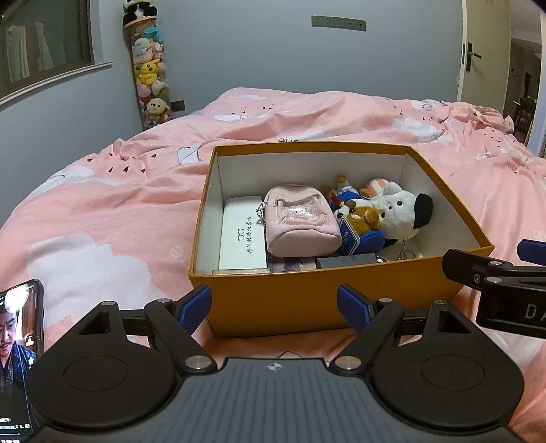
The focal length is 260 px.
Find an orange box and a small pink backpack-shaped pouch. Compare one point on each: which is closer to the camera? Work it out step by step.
Orange box: at (251, 305), depth: about 19.3 cm
Small pink backpack-shaped pouch: at (302, 226), depth: about 28.7 cm
Depths: 19.3 < 28.7
Closer: orange box
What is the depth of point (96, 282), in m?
0.172
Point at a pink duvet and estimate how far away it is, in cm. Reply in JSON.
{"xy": [106, 229], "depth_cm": 22.7}
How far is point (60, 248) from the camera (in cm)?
18.2
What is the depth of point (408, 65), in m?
1.495
